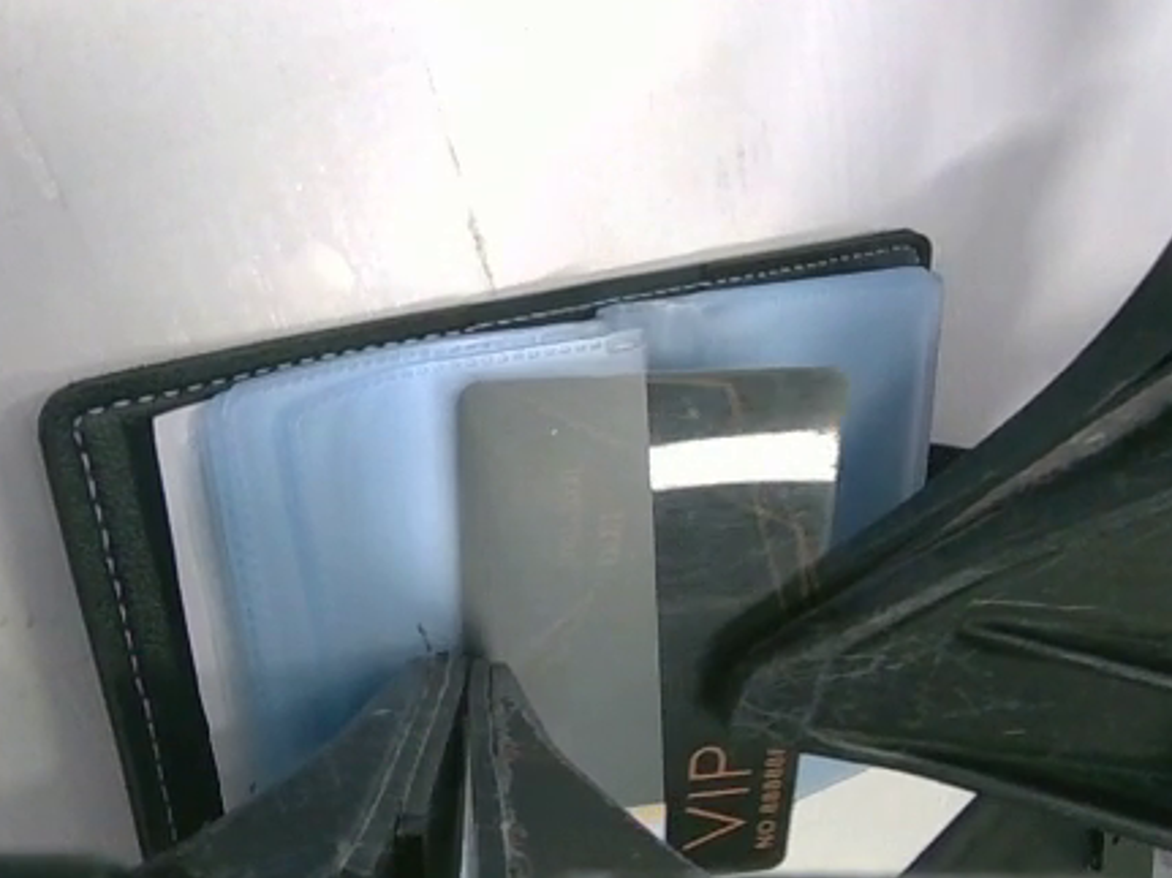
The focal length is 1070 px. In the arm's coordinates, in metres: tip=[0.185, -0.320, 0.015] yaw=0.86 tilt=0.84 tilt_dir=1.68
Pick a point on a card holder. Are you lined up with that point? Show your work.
Card holder: pixel (96, 422)
Going straight down, the gripper lands at: (426, 652)
Gap right in the image ≈ -0.045 m
Gap up in the image ≈ 0.039 m
Image right, in the arm's axes = (cos(yaw), sin(yaw)) = (cos(0.86), sin(0.86)) = (0.652, 0.758)
Image up, in the arm's axes = (-sin(yaw), cos(yaw)) = (-0.758, 0.652)
Move = gap right × image right + gap up × image up = -0.045 × (0.652, 0.758) + 0.039 × (-0.758, 0.652) = (-0.059, -0.009) m
Goal = tip + move = (0.185, -0.320) + (-0.059, -0.009) = (0.126, -0.329) m
Distance to move = √((-0.059)² + (-0.009)²) = 0.060 m
Lined up (within 0.02 m)? 0.060 ≥ 0.02, so no
